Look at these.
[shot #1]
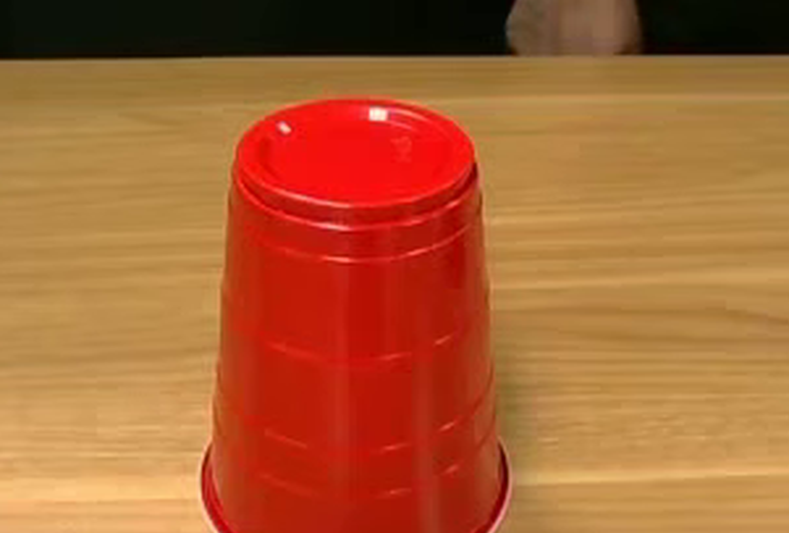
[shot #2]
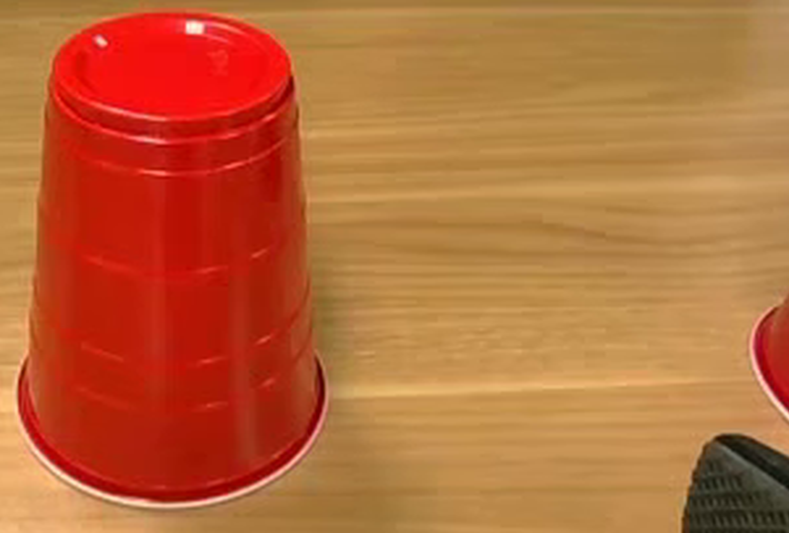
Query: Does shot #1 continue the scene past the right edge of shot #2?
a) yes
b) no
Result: b)
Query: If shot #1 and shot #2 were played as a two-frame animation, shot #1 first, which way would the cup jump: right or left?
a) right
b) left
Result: b)
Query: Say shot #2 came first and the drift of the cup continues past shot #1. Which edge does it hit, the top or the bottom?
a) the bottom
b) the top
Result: a)
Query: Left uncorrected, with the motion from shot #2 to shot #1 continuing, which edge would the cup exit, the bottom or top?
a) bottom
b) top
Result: a)
